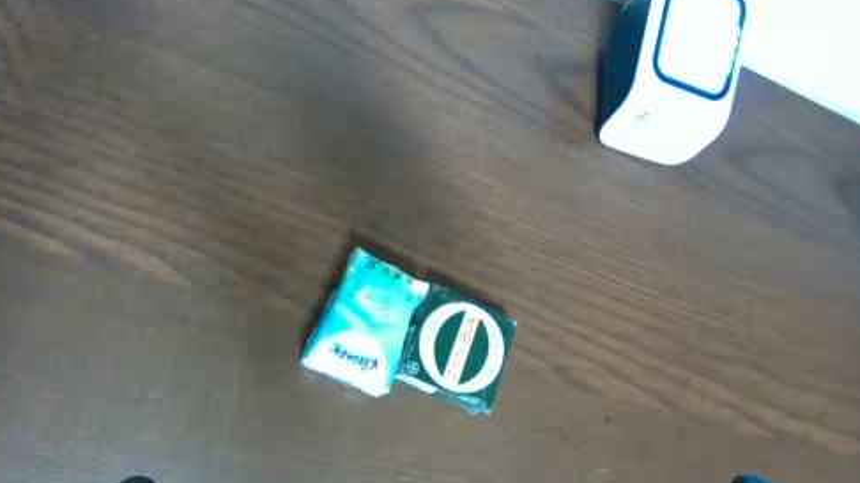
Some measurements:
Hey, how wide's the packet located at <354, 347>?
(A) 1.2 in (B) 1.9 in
B
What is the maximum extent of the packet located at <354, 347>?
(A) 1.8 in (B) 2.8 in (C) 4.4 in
B
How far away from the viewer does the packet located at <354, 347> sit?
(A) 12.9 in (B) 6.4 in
A
